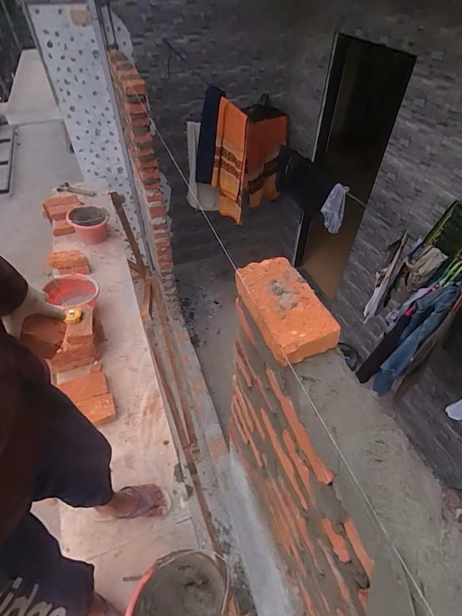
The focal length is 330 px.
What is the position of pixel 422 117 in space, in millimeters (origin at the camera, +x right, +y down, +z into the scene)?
(1024, -1019, 1741)

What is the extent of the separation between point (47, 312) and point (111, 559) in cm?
81.6

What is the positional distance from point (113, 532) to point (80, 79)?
2.65m

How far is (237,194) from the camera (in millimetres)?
2374

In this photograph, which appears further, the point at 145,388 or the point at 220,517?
the point at 220,517

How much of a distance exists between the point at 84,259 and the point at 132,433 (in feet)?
3.34

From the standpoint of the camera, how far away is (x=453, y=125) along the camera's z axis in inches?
62.05

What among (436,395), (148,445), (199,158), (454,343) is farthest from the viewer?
(199,158)

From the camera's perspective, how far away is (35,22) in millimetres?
1992

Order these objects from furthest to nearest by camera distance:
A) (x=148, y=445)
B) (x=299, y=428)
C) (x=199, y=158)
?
(x=199, y=158) > (x=148, y=445) > (x=299, y=428)

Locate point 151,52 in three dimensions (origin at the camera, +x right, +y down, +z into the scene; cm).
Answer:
(-54.9, -176.7, 225.5)

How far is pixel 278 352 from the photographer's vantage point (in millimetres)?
476

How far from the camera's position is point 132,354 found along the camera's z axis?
1.49m

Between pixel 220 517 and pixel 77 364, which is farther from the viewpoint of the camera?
pixel 220 517

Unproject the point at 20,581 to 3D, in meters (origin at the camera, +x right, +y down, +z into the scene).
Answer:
(-0.302, 0.392, 0.468)

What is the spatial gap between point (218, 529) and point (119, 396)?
1.31m

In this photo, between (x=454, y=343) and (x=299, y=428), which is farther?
(x=454, y=343)

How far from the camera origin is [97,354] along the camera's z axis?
4.704ft

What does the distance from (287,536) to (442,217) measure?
1.71m

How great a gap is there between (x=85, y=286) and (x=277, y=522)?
52.30 inches

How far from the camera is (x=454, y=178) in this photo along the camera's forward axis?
1.64 m

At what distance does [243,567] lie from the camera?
74.21 inches

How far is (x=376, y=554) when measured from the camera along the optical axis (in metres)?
0.35
